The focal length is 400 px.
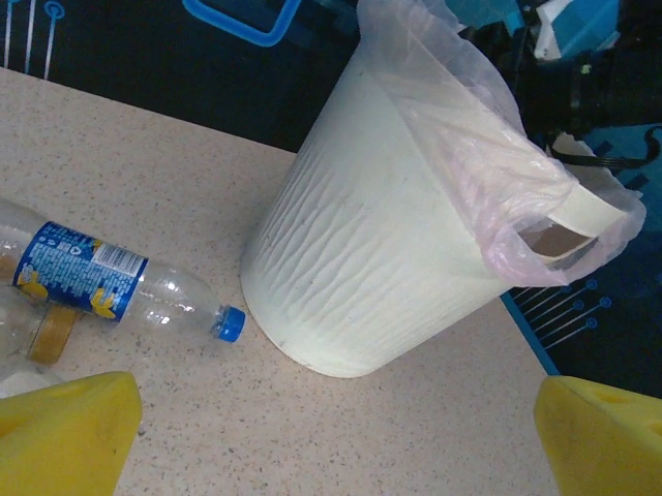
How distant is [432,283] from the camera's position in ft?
0.97

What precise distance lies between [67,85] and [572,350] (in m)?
0.87

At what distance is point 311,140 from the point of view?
340 mm

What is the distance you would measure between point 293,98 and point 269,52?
81 millimetres

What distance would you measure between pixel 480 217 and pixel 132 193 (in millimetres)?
367

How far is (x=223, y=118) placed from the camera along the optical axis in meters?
0.59

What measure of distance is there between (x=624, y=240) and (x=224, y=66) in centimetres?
49.0

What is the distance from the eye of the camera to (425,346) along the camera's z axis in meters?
0.55

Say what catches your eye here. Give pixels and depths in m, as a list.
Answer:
- thin plastic liner (487, 177): 0.234 m
- bin (361, 268): 0.312 m
- blue-labelled bottle (98, 274): 0.299 m

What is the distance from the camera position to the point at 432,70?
234mm

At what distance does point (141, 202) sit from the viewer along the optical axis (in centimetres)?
43.8

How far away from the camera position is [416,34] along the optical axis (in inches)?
9.51

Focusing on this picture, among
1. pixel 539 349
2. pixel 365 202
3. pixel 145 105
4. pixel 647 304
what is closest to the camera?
pixel 365 202

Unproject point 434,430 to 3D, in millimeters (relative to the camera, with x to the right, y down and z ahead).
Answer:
(119, 210, 459)

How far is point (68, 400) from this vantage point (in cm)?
7.6

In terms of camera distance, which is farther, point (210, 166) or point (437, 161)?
point (210, 166)

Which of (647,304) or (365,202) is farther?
(647,304)

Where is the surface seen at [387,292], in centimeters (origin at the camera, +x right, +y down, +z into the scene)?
(4.4, 3.5, 31.5)
